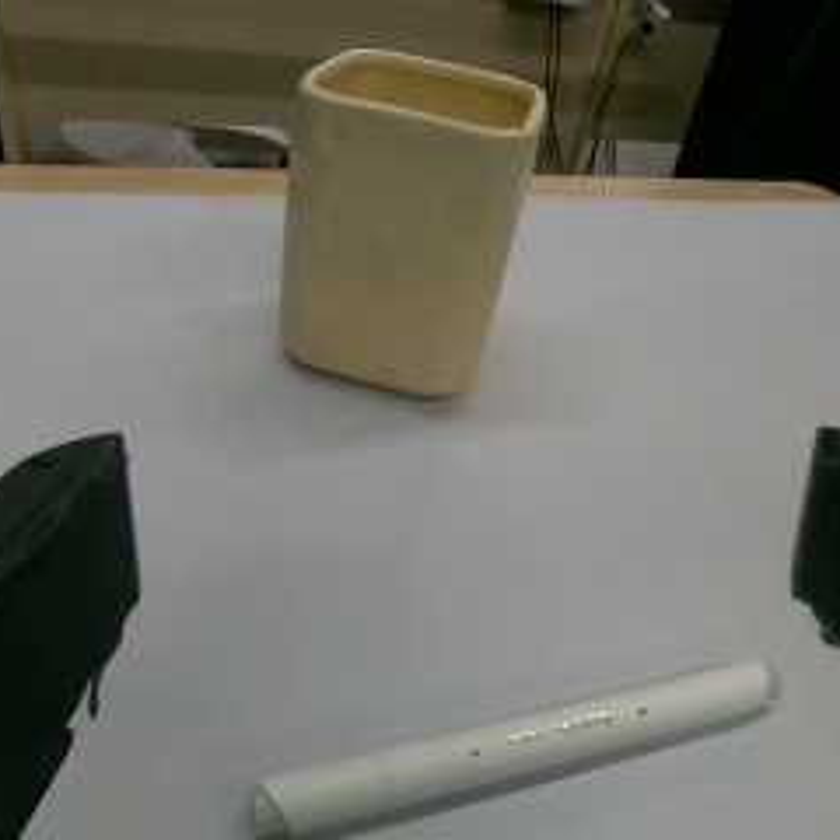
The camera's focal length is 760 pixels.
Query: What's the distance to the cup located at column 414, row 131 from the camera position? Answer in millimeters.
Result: Roughly 240 mm.
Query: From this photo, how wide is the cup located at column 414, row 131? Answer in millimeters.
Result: Roughly 78 mm.
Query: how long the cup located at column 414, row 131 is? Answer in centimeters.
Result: Roughly 12.9 cm.
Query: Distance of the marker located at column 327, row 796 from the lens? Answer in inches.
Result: Roughly 6.6 in.
